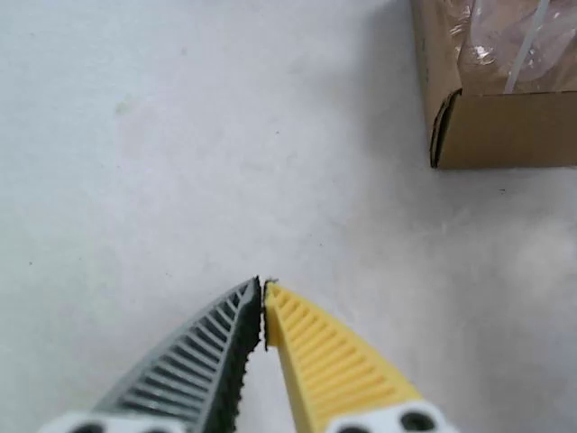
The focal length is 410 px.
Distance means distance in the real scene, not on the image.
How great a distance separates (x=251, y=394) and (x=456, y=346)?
8.8 centimetres

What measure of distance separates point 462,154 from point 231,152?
0.127 metres

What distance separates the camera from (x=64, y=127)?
0.279 m

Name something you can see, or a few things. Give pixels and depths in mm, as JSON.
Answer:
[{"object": "white table", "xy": [181, 135], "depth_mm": 256}]

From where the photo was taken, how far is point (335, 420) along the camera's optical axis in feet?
0.251

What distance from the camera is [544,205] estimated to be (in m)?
0.194

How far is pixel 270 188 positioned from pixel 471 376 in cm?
13.0

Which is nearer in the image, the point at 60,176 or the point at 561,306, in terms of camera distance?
the point at 561,306

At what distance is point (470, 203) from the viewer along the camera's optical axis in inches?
7.91

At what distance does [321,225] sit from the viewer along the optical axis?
0.681 ft

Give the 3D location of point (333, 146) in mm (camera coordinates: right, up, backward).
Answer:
(25, 41, -233)

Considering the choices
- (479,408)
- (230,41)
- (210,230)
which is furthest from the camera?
(230,41)

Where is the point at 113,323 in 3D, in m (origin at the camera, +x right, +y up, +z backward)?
(-0.085, -0.051, -0.198)

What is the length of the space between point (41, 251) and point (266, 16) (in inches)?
8.60

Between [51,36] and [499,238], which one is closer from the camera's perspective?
[499,238]

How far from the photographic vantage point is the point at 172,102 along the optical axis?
0.273m

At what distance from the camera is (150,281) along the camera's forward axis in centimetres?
20.6

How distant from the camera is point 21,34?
0.353 m
